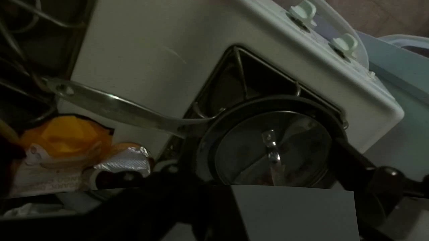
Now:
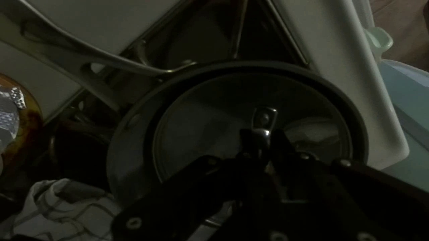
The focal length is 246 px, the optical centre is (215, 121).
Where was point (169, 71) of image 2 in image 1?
[213, 117]
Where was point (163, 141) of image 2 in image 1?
[222, 153]
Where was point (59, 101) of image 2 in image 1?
[160, 147]
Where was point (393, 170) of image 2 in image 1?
[401, 129]
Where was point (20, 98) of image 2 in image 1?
[145, 152]
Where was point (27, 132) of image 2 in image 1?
[151, 169]
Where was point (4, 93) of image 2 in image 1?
[137, 151]
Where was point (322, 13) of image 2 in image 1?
[291, 52]
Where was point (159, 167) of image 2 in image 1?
[225, 168]
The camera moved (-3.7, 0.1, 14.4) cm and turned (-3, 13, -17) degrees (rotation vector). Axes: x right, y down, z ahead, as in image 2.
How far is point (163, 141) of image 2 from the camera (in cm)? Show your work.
Match in image 1: (222, 153)
Lens distortion: small
With the camera's turn undone = (222, 153) rotated by (3, -13, 17) degrees = (158, 133)
Parallax in y = 133 - 141 = -8 px, too small to triangulate
Depth: about 20.0 cm
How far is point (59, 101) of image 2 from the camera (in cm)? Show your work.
Match in image 1: (160, 147)
Lens distortion: small
With the camera's turn undone = (160, 147) rotated by (3, -13, 17) degrees = (94, 109)
Parallax in x = 94 - 59 = 35 px
Pixels from centre = 94 - 215 = -121 px
Depth = (focal length * move right - pixels from centre * move ahead) / parallax = (246 * (-3.7) - (-121) * 14.4) / 35 = (-910.2 - (-1742.4)) / 35 = 832.2 / 35 = 23.8 cm
